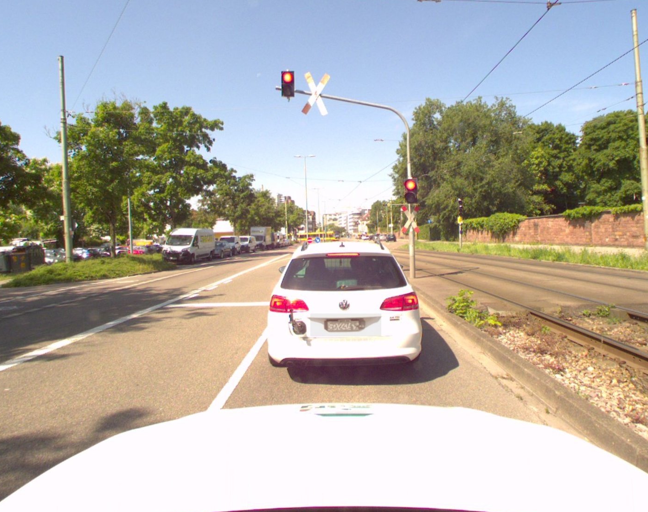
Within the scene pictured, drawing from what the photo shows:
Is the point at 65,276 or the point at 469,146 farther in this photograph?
the point at 469,146

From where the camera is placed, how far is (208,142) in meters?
34.9

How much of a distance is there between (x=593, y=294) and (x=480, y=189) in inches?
1651

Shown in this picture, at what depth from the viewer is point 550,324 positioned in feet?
23.3

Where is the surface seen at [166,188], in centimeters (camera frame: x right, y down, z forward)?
(-1245, -532, 3551)

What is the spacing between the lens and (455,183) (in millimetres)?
50214

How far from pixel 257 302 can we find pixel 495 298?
5.23m

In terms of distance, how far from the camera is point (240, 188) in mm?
55409

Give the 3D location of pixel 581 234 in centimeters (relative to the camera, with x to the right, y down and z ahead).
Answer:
(1536, -128, 2657)

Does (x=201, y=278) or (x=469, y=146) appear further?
(x=469, y=146)

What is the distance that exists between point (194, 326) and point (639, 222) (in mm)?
22256

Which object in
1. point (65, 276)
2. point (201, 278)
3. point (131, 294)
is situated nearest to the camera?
point (131, 294)

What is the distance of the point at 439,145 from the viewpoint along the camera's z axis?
53.6m

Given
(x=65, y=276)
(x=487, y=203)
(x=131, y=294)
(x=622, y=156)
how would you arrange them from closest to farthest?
(x=131, y=294)
(x=65, y=276)
(x=487, y=203)
(x=622, y=156)

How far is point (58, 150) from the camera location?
23784 millimetres

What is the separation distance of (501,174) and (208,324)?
48.0 metres

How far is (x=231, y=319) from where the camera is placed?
8341mm

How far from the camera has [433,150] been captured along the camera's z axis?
186 ft

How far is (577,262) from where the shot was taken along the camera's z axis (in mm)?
15973

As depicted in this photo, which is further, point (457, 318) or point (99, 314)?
point (99, 314)

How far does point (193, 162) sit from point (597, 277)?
2738 centimetres

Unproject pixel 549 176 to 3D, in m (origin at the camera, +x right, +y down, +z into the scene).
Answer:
(38.08, -13.34, 74.73)

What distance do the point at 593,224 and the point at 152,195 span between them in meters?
29.3
